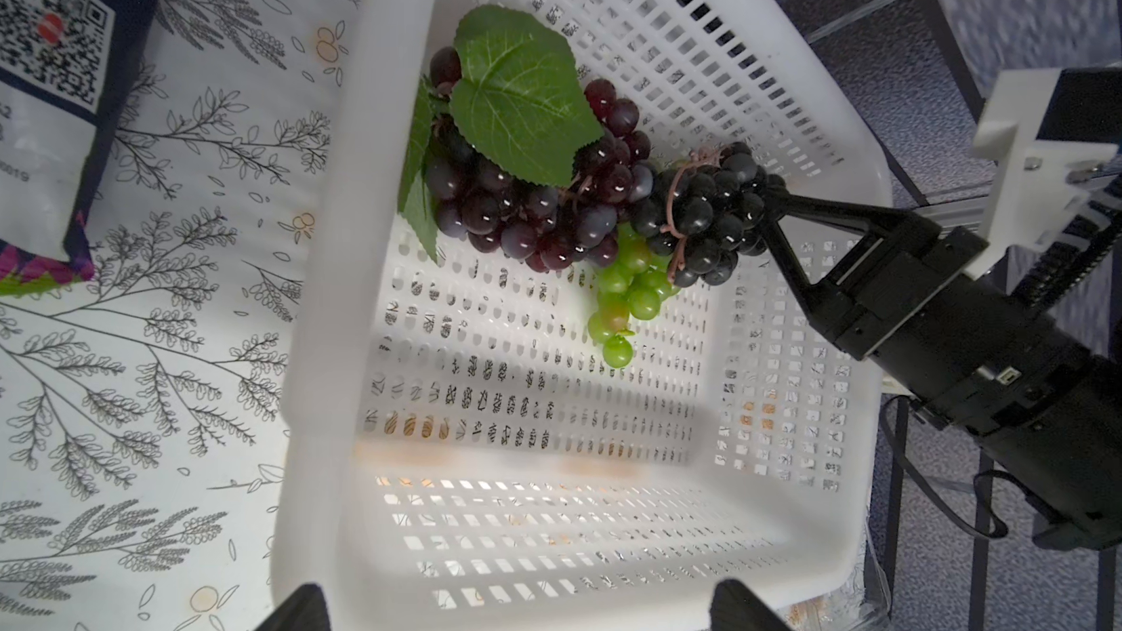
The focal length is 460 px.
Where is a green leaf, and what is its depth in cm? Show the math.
Location: (522, 112)
Edge pixels: (459, 55), (592, 140)
Size in the image = sqrt((592 - 459)^2 + (140 - 55)^2) = 158 px
Physical size: about 6.8 cm
Distance = focal length * physical size / size in the image = 460 * 6.8 / 158 = 19.8 cm
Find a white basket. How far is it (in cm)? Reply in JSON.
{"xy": [527, 501], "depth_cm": 22.7}
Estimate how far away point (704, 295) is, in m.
0.359
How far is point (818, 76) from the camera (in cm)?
24.0
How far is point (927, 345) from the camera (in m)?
0.203
